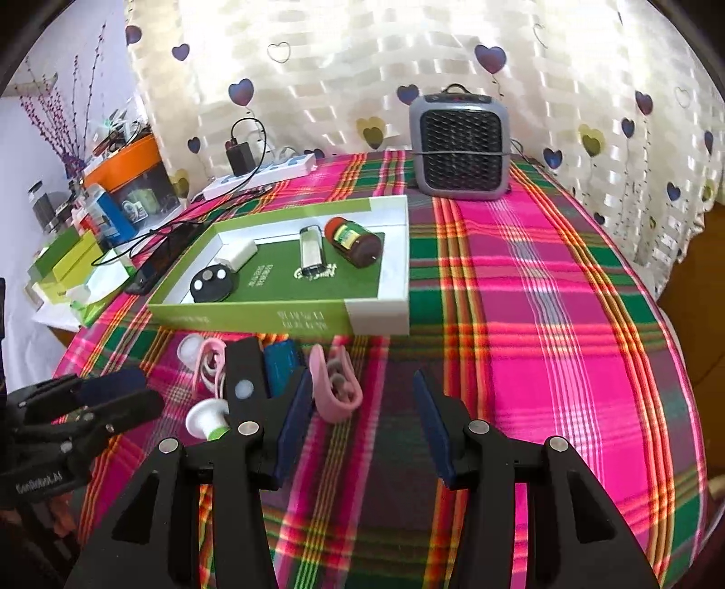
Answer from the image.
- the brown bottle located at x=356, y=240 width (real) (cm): 3
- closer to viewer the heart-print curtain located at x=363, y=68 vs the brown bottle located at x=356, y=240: brown bottle
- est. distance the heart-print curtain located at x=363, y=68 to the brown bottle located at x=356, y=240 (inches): 17
